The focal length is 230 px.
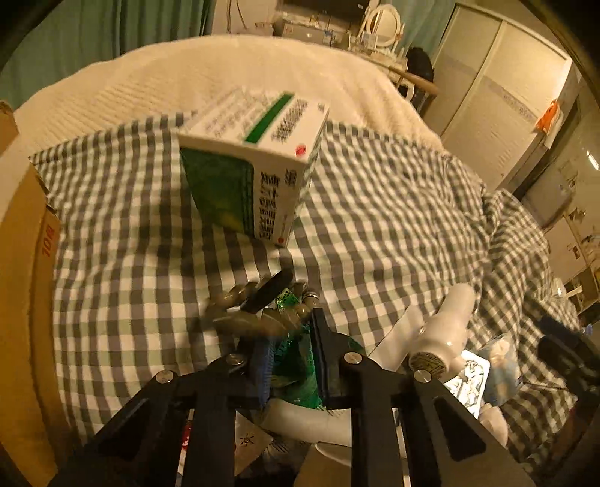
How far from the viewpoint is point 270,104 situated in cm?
11.8

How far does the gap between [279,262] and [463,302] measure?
0.162 metres

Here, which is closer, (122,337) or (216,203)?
(122,337)

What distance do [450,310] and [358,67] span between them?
531 mm

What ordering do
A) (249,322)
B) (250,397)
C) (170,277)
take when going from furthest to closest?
(170,277) > (249,322) > (250,397)

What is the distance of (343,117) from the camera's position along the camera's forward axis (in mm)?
286

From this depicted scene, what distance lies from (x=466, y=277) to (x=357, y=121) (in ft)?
0.873

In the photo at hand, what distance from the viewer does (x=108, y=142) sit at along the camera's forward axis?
0.566 feet

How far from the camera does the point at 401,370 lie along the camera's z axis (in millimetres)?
140

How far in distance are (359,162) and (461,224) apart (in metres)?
0.159

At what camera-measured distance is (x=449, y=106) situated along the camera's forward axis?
151.8 centimetres

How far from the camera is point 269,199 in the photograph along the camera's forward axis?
128 mm

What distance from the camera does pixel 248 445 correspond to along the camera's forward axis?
9.7 cm

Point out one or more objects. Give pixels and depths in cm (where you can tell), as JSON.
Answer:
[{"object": "small green packet", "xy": [296, 360], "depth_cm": 11.2}, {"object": "cardboard box", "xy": [26, 300]}]

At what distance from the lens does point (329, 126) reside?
0.838 ft

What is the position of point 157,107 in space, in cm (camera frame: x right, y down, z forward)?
(-16.1, -18.0, 20.1)

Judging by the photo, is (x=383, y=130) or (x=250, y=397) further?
(x=383, y=130)

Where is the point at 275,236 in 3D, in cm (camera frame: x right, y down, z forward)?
(-1.2, -1.4, 16.2)
